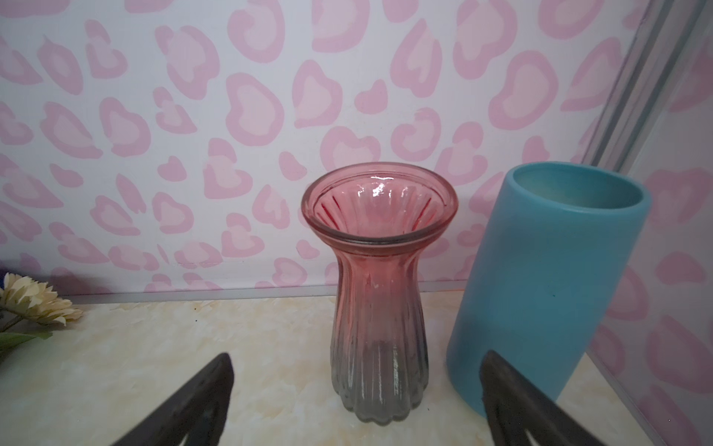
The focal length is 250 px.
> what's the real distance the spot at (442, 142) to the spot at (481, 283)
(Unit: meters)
0.17 meters
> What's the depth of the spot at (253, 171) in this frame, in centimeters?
32 centimeters
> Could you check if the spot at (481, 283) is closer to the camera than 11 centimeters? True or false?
false
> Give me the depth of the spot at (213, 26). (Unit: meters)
0.25 meters
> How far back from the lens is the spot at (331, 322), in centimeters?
34 centimeters
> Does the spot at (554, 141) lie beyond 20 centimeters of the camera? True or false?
true
